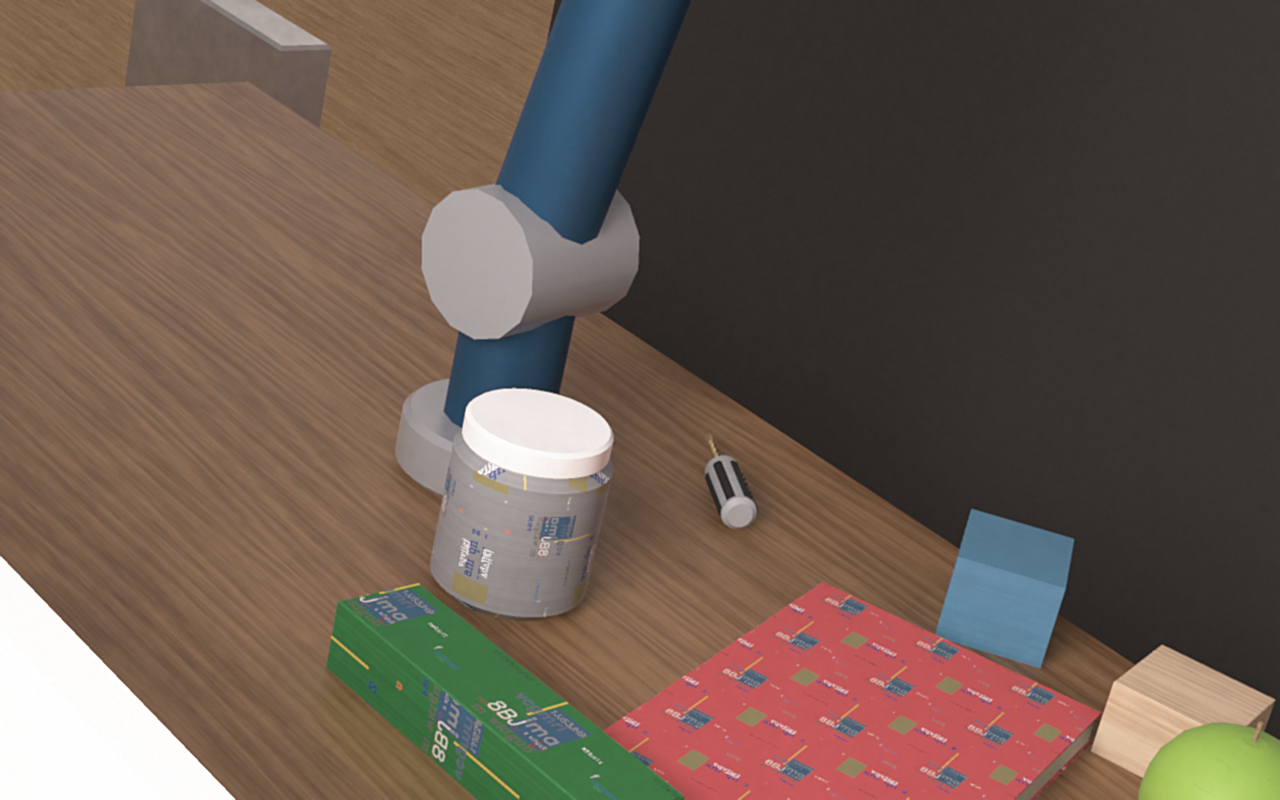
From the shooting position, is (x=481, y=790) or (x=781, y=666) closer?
(x=481, y=790)

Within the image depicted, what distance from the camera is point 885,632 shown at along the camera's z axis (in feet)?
4.11

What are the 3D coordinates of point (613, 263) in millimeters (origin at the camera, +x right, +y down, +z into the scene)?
(-15, -75, 1311)

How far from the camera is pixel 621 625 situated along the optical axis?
1240mm

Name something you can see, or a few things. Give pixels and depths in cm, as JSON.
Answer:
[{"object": "screwdriver", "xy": [729, 489], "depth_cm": 136.7}, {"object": "block", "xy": [1170, 707], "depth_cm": 119.1}]

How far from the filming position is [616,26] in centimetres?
121.4

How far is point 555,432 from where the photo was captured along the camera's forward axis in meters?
1.21

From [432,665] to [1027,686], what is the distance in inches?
12.95

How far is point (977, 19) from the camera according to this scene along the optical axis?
1.75 meters

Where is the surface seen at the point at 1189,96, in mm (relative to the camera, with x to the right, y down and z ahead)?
(375, -207, 1621)

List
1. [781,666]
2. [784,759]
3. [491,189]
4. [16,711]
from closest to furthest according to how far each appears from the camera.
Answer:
[16,711] → [784,759] → [781,666] → [491,189]

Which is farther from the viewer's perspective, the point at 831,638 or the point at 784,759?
the point at 831,638

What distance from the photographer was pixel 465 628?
112.8 centimetres

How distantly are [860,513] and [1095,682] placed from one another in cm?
19.5

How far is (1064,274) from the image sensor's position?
67.75 inches

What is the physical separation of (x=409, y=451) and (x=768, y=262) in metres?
0.67

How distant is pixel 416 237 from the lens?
5.527ft

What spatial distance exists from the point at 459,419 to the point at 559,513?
0.526ft
